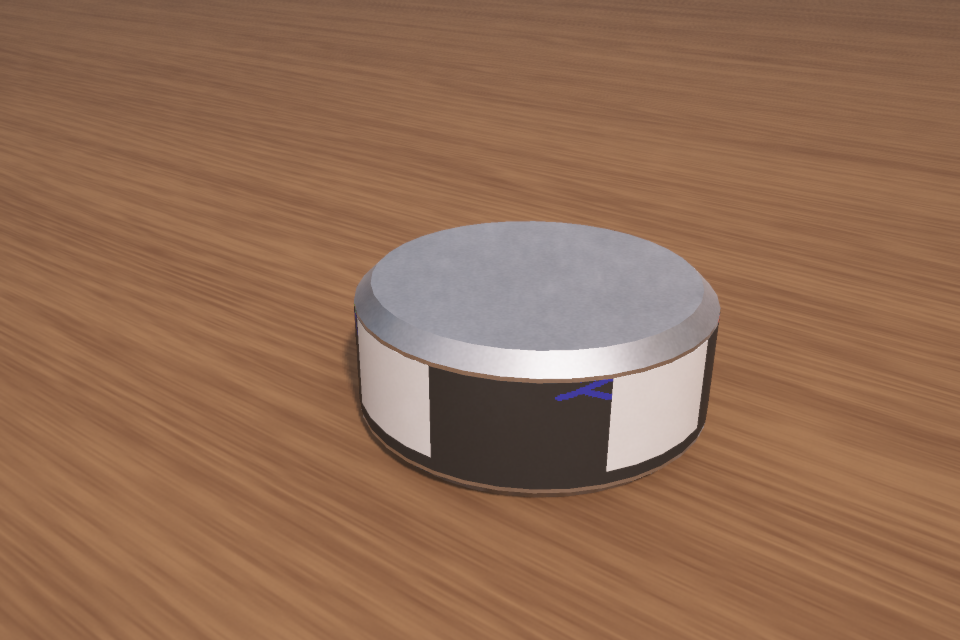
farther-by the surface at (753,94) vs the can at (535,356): 15.7in
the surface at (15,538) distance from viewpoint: 7.0in
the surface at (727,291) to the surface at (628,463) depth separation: 4.1in
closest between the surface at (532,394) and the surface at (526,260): the surface at (532,394)
